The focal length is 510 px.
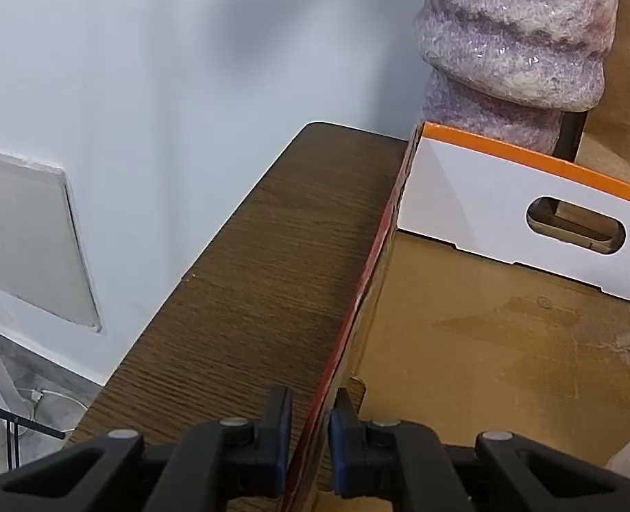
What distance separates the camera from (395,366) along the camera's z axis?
0.800 ft

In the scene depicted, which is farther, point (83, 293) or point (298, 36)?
point (83, 293)

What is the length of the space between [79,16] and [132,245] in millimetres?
321

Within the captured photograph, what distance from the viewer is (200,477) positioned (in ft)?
0.248

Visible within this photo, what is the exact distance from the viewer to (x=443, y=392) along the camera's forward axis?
0.233 m

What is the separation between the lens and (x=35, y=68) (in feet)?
1.799

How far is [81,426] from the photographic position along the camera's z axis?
0.657ft

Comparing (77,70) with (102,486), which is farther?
(77,70)

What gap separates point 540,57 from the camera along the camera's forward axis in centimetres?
26.1

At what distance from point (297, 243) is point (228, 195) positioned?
0.940ft

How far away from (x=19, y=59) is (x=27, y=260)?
1.216ft

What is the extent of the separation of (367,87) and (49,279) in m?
0.644

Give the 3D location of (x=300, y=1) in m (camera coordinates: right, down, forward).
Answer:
(-0.012, -0.226, 0.414)

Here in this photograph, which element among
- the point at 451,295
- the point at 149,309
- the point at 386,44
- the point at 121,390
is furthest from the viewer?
the point at 149,309

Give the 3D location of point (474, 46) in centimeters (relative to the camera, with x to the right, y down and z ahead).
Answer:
(9.3, -12.4, 27.3)

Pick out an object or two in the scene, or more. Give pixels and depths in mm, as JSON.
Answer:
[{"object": "wooden table", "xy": [259, 282], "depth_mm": 279}, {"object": "open cardboard box", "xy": [539, 335], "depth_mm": 266}]

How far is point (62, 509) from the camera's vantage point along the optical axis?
0.060 meters

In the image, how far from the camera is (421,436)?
9.4 cm
